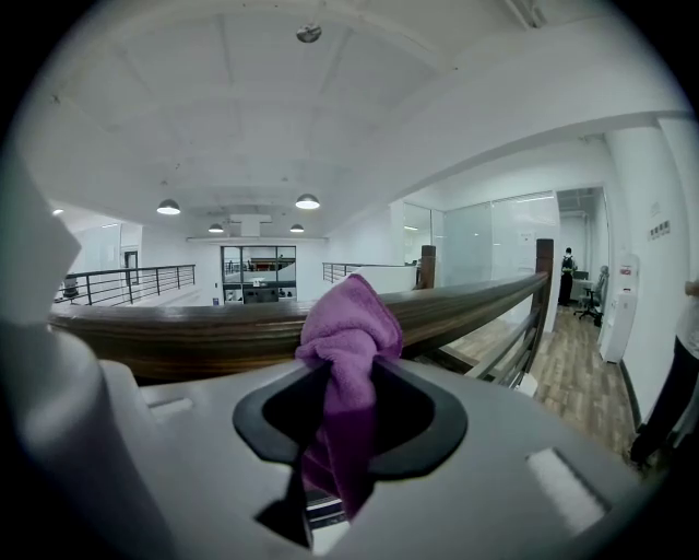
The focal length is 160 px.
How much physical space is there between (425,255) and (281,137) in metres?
3.514

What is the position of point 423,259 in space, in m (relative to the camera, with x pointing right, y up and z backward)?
(0.931, 0.210, -2.104)

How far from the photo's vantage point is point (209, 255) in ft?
19.115

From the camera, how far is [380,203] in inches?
118.57

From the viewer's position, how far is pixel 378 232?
3575 millimetres

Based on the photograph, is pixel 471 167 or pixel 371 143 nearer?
pixel 471 167

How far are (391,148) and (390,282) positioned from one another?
229.2cm

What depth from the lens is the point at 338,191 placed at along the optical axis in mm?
4805

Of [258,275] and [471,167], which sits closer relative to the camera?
[471,167]

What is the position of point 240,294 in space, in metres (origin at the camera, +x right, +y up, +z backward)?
(-5.262, -0.900, -6.732)

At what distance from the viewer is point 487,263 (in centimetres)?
279.5

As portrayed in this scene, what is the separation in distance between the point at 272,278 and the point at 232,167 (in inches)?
200.10

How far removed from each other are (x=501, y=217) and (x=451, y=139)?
6.774 feet

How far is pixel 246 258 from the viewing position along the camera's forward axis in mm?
6761

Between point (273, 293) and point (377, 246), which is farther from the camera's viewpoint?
point (273, 293)

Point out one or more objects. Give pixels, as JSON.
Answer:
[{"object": "cloth", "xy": [347, 339]}, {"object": "handrail", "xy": [197, 335]}]

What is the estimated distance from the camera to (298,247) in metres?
7.459

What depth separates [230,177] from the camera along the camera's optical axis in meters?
3.506
